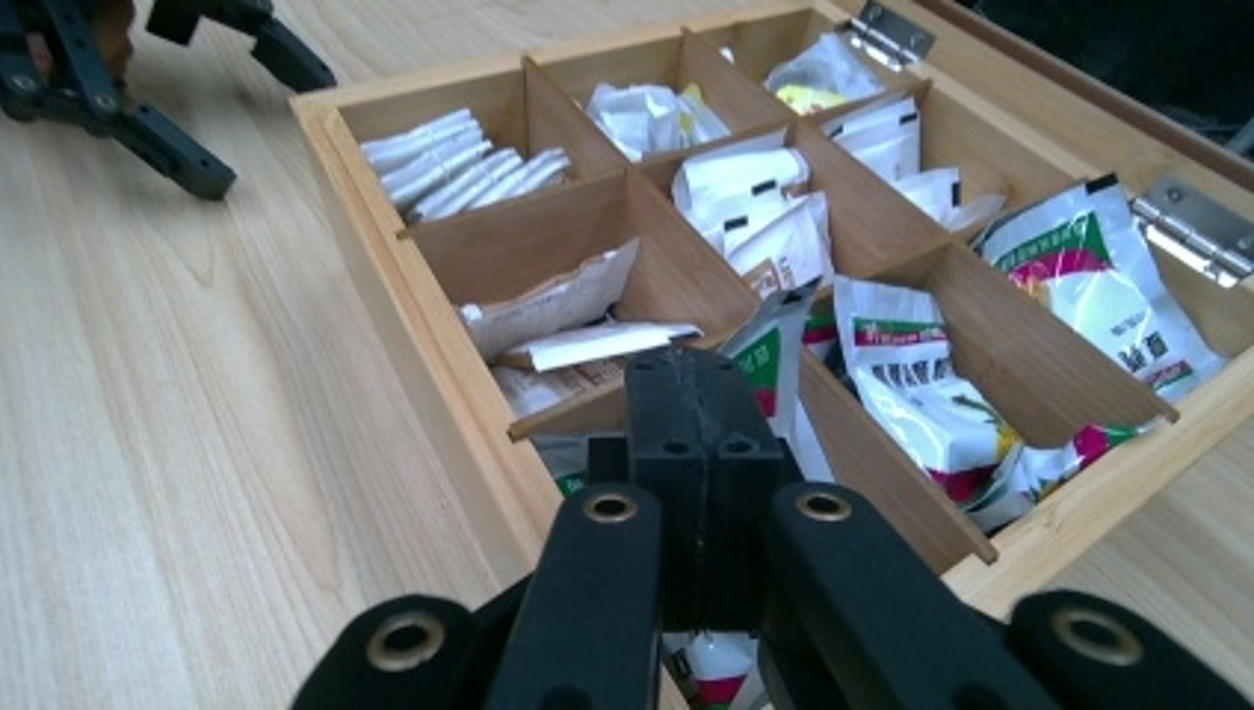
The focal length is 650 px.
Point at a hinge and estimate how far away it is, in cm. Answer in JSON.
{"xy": [1190, 226], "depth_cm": 20.2}
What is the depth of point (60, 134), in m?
0.300
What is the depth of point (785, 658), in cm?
7.3
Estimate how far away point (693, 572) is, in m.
0.081
